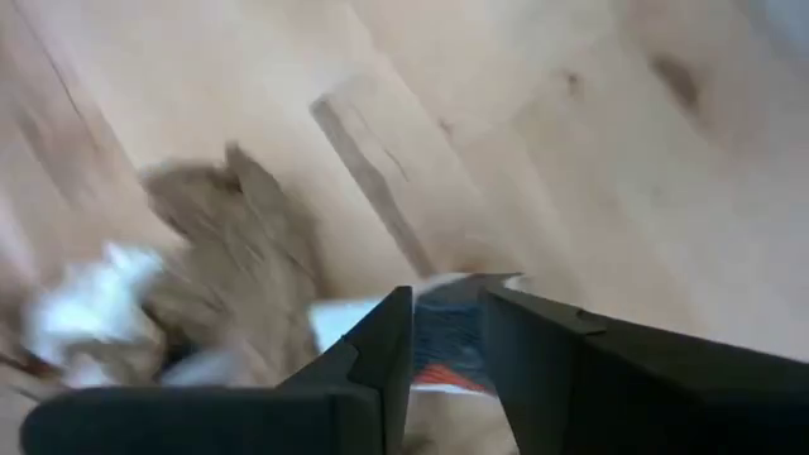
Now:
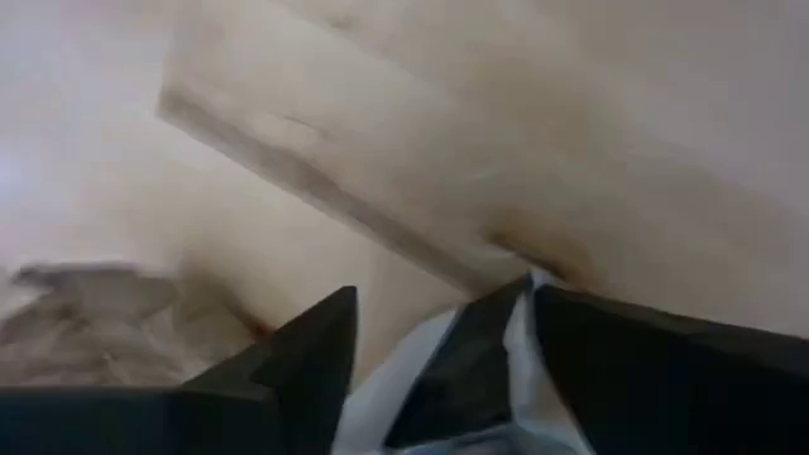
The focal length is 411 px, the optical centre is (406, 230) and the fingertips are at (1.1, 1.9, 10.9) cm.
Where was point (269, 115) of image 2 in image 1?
[377, 145]
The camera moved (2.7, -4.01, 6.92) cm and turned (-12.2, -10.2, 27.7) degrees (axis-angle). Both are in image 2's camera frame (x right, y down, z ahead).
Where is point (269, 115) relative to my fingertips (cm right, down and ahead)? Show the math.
Match in image 1: (377, 145)
Lens distortion: small
Without the rotation = (377, 145) rotated by (12.2, 10.2, -27.7) degrees = (388, 60)
Shift in x = 388 − 269 = 119 px
Pixels from centre = 388 − 406 = -18 px
Depth = (focal length × move right − pixels from centre × move ahead) / shift = (411 × 2.7 − (-18) × 6.92) / 119 = (1109.7 − (-124.56)) / 119 = 1234.26 / 119 = 10.4 cm
Right of the camera = (x − centre x) × depth / focal length = (269 − 406) × 10.4 / 411 = -3.5 cm
Down from the camera = (y − centre y) × depth / focal length = (115 − 230) × 10.4 / 411 = -2.9 cm
From the fingertips = (right, down, depth) − fingertips = (-3.5, -2.9, 10.4) − (1.1, 1.9, 10.9) = (-4.6, -4.8, -0.5) cm
Would the fingertips close on that exact spot? no
